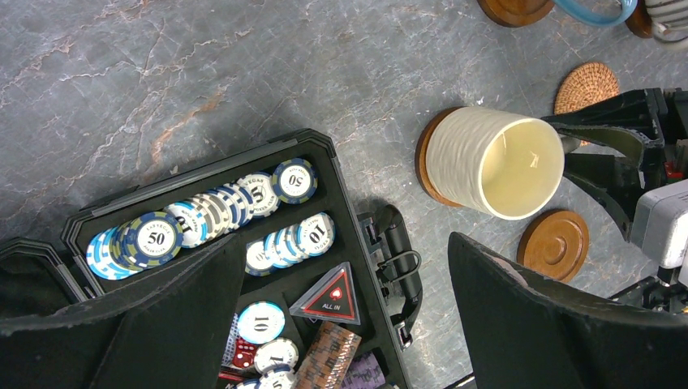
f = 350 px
[request] How far does the spot at pixel column 89, row 274 lie from the point of view of this shot? Round it.
[reply] Its depth is about 10 inches.
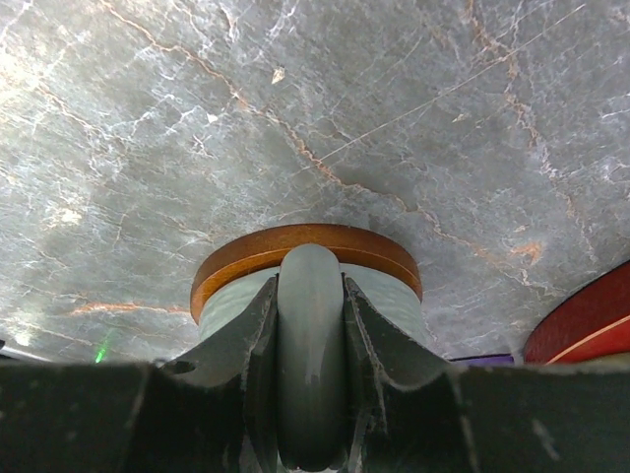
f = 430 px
[request] How far does the spot at pixel column 29, row 163 lie from the point of view of this shot? Round it.
[reply] Its depth is about 5 inches.
